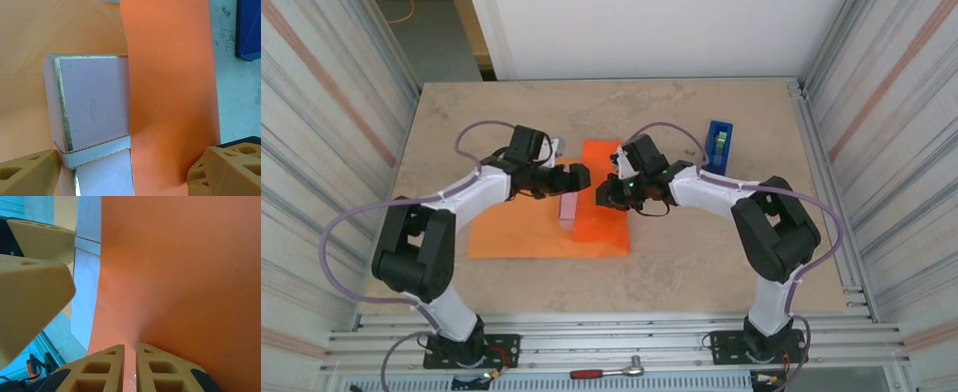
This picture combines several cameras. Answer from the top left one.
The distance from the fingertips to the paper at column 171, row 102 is 54 mm.
